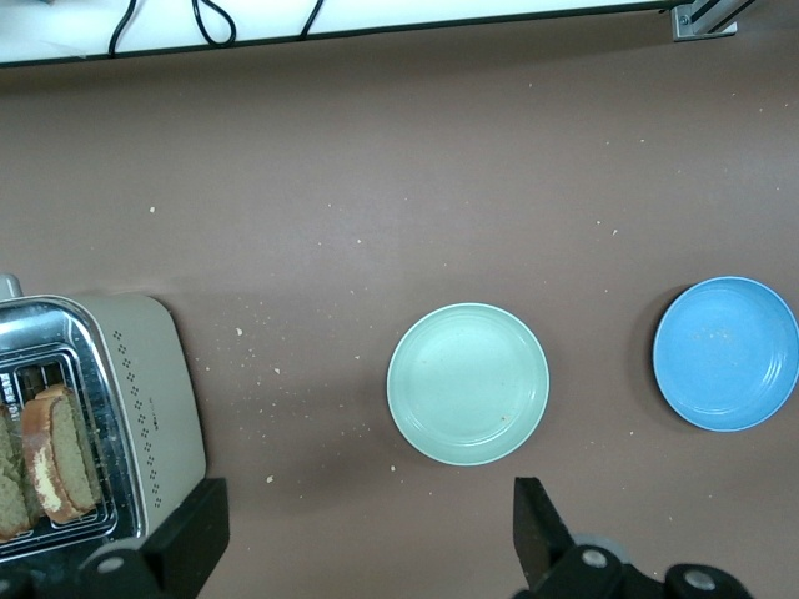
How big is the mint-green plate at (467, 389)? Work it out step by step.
Actual size ≈ 19.8 cm
Edge pixels: (468, 303), (468, 464)
Apparent size = 464 - 303 = 161 px
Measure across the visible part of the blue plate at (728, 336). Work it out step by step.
Actual size ≈ 19.6 cm
Edge pixels: (725, 277), (725, 431)
Apparent size = 431 - 277 = 154 px
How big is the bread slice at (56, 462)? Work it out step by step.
Actual size ≈ 10.1 cm
Edge pixels: (42, 392), (68, 520)
Apparent size = √((68 - 42)² + (520 - 392)²) = 131 px
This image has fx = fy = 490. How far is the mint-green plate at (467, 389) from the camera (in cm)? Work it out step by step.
Depth = focal length × actual size / apparent size = 490 × 19.8 / 161 = 60.3 cm
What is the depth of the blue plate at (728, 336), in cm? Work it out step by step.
Depth = focal length × actual size / apparent size = 490 × 19.6 / 154 = 62.4 cm
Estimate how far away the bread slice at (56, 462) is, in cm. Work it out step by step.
Depth = focal length × actual size / apparent size = 490 × 10.1 / 131 = 37.8 cm
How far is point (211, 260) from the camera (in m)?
0.580
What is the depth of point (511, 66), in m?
0.599
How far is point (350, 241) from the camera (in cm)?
59.1
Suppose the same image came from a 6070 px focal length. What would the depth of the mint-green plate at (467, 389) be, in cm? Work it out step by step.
Depth = focal length × actual size / apparent size = 6070 × 19.8 / 161 = 746.5 cm
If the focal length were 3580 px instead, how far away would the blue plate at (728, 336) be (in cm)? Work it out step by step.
Depth = focal length × actual size / apparent size = 3580 × 19.6 / 154 = 455.6 cm
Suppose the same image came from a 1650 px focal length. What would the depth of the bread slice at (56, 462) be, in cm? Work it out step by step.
Depth = focal length × actual size / apparent size = 1650 × 10.1 / 131 = 127.2 cm
